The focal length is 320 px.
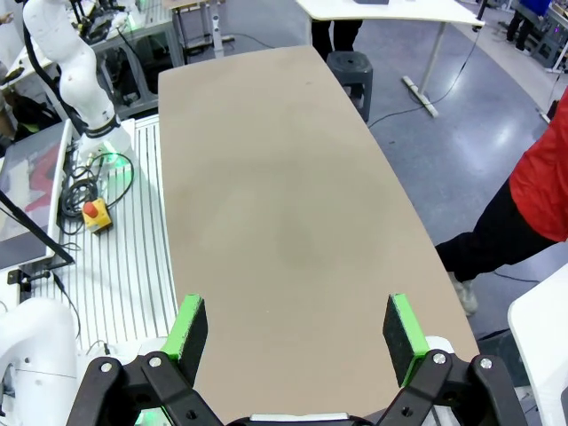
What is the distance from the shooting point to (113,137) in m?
0.941

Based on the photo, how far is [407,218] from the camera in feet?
2.474

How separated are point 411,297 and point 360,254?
151 millimetres

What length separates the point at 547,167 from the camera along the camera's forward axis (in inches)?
26.78

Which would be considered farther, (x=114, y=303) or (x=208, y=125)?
(x=208, y=125)

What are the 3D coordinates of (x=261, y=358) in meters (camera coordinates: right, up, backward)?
(-0.048, -0.269, -0.589)

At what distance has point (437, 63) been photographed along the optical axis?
2.665m

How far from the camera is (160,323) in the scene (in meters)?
0.749

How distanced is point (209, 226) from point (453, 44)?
3.614 meters

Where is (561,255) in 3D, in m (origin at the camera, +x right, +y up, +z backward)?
(1.935, -0.237, -1.644)

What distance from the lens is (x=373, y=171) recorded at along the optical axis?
2.695 ft

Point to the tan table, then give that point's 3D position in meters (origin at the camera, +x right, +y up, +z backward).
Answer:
(284,204), at (-0.003, 0.040, -0.766)

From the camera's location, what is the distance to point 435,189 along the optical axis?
1897 millimetres

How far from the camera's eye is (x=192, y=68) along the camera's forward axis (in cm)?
105.4

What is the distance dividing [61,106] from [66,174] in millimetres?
1319

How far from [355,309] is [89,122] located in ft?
3.076

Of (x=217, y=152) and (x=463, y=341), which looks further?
(x=217, y=152)

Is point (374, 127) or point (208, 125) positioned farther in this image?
point (374, 127)
